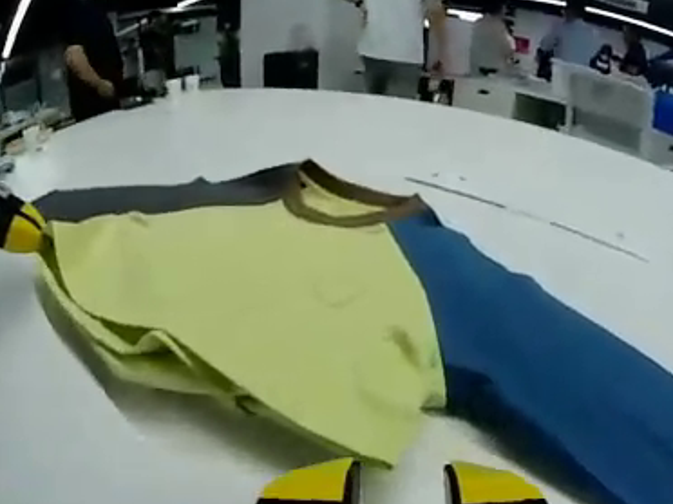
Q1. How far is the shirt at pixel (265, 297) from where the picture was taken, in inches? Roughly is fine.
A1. 10 in

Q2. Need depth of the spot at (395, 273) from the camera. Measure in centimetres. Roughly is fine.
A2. 26 cm

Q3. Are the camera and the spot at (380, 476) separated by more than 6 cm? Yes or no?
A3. yes

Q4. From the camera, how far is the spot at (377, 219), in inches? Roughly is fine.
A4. 13 in

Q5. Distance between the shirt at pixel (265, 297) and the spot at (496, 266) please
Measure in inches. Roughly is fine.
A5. 7 in

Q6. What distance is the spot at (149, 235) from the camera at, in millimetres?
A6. 310 mm

